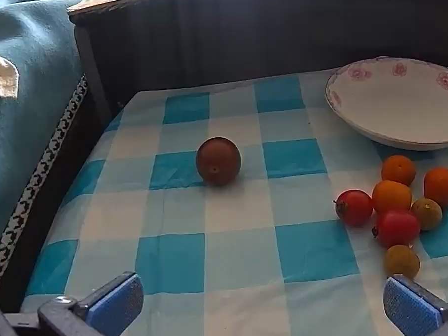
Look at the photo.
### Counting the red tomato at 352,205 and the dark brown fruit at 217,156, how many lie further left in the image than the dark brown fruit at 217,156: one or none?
none

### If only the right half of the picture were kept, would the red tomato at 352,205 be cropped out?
no

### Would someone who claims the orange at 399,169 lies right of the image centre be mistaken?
no

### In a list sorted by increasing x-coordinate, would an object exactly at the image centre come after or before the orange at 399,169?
before

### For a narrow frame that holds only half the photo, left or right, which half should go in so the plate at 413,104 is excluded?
left

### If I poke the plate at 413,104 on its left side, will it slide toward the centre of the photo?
no

